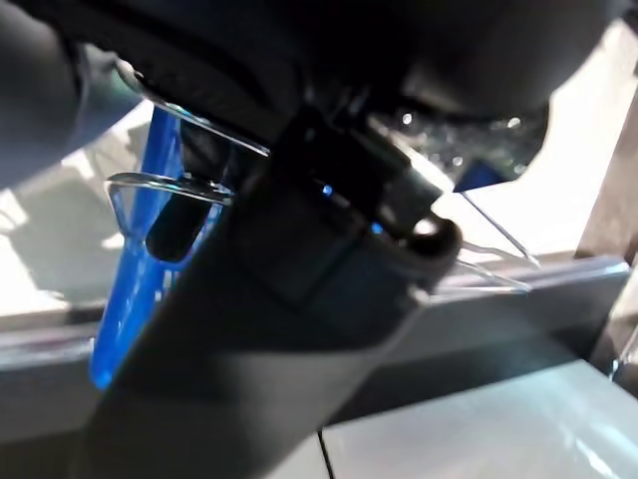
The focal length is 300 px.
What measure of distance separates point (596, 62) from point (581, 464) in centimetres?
80.9

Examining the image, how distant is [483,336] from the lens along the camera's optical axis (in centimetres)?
65.6

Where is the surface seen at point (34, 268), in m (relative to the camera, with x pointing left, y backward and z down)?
(0.464, -0.486, 0.022)

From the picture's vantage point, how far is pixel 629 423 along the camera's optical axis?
63.6cm

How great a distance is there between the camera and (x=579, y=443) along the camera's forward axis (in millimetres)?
599

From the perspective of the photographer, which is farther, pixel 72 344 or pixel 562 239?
pixel 562 239

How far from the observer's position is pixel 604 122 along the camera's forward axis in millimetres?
680

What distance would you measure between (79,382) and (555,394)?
0.96 m

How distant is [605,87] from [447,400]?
778mm

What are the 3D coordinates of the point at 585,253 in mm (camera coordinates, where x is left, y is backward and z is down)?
(-719, -809, -3)

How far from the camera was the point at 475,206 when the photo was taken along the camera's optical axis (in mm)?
682

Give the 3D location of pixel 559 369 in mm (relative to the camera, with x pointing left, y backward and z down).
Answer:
(-620, -774, 297)

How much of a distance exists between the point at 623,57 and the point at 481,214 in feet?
1.45

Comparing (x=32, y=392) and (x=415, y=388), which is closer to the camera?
(x=32, y=392)

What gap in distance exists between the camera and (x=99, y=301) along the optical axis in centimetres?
53.0

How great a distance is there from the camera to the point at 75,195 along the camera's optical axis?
18.18 inches

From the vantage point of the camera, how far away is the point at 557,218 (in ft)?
2.51

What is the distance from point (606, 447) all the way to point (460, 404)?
0.28 m

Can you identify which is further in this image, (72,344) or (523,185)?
(523,185)

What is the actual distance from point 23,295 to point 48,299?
36 millimetres

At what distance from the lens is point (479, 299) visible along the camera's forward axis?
1.992 ft
